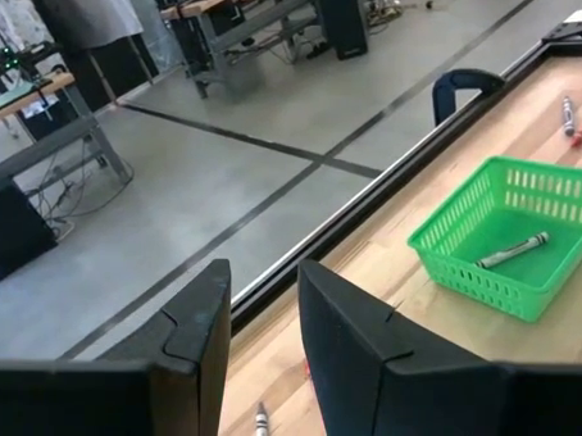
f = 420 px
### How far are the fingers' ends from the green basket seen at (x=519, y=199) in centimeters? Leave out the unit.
41.7

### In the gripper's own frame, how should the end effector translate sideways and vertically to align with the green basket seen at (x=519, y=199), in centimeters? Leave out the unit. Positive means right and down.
28.0, 7.8

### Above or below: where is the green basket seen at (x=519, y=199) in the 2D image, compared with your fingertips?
above

